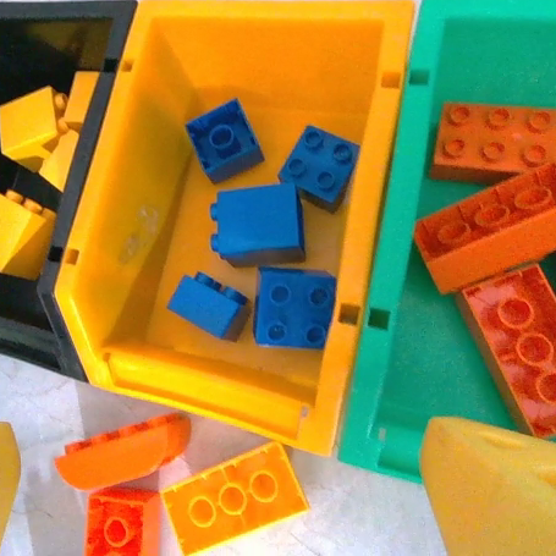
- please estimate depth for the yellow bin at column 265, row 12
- 198mm
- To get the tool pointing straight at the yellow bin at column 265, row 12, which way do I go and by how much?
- right: 21mm; up: 79mm
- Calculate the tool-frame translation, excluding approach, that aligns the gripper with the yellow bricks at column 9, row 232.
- left: 116mm; down: 31mm
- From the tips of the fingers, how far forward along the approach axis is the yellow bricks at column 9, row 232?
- 181mm
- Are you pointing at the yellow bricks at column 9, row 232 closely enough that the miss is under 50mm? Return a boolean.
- false
